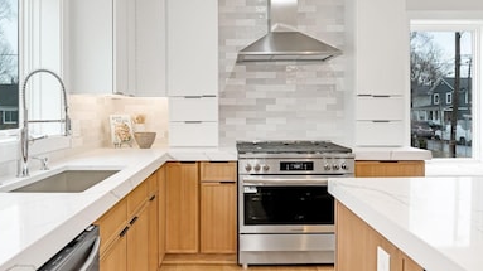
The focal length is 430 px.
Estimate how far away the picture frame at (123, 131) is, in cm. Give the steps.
Edges: (121, 114), (121, 147)
Real size ≈ 27.6 cm
Apparent size = 147 − 114 = 33 px
Distance from the camera = focal length × real size ÷ apparent size = 430 × 27.6 ÷ 33 = 359.6 cm
